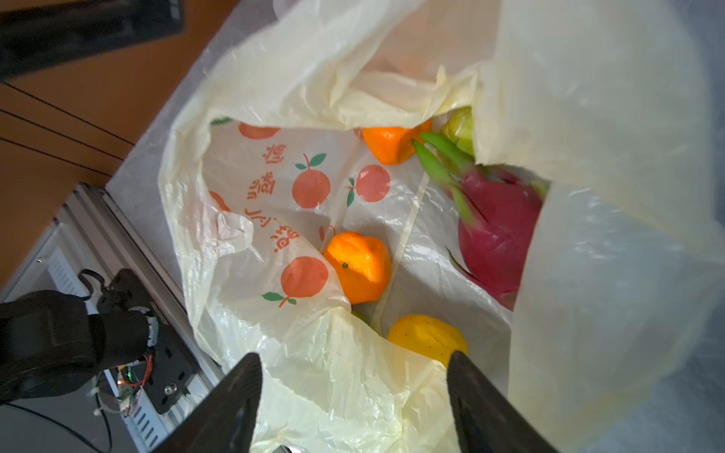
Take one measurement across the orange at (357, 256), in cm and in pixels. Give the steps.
Actual size: about 7.1 cm
Endpoints: (344, 232), (379, 297)
Size in the image = sqrt((379 - 344)^2 + (297 - 232)^2) = 74 px
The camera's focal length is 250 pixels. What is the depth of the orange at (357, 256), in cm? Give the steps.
Distance from the camera = focal length * actual size / size in the image = 250 * 7.1 / 74 = 24.0 cm
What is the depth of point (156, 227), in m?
0.40
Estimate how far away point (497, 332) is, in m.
0.25
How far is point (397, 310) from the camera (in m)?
0.28
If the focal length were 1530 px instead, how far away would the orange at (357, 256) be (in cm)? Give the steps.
Distance from the camera = focal length * actual size / size in the image = 1530 * 7.1 / 74 = 146.8 cm
